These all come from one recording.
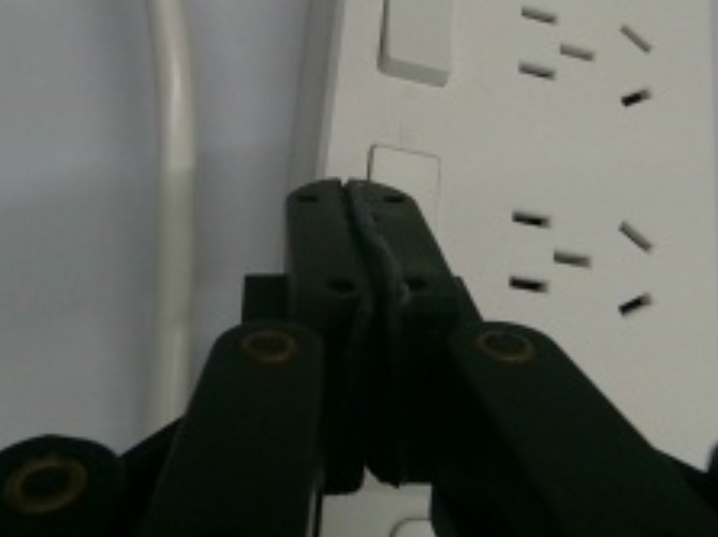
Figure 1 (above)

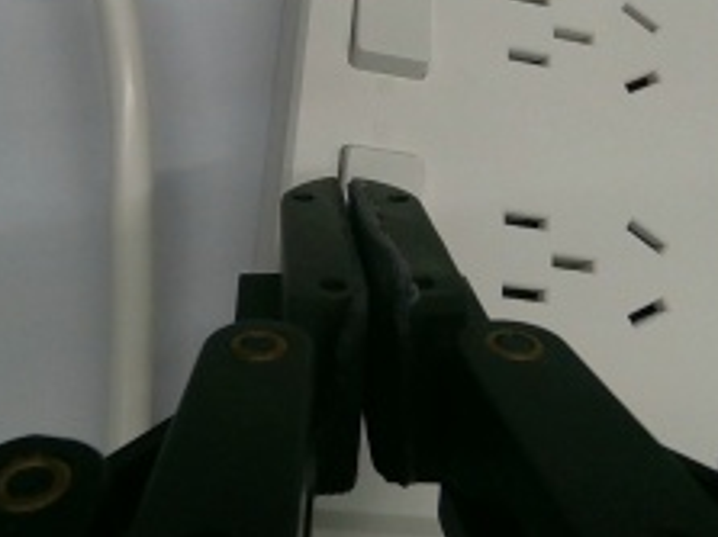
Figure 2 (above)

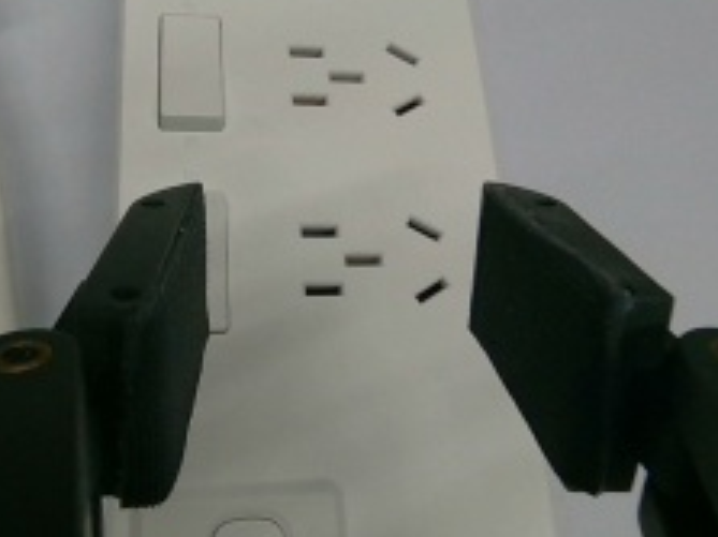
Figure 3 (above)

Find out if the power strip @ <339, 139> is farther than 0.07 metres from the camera yes
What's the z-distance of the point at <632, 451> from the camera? 0.084 metres
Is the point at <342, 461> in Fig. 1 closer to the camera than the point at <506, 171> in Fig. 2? yes
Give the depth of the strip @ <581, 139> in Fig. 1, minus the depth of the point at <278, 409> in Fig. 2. 0.080 metres
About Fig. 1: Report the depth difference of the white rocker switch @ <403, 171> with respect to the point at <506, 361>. 0.054 metres
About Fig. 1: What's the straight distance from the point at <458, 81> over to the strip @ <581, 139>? 0.028 metres
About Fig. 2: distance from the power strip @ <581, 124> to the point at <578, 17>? 0.022 metres
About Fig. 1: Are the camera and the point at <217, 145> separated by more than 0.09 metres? yes
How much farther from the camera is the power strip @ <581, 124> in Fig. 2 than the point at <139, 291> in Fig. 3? 0.051 metres
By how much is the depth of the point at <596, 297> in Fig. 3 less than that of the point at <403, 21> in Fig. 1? 0.052 metres
